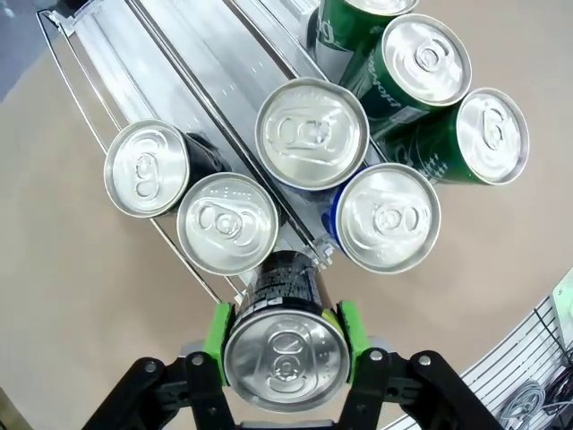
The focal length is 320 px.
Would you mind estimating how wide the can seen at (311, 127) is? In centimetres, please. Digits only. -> 5.1
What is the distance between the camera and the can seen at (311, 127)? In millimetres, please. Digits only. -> 141
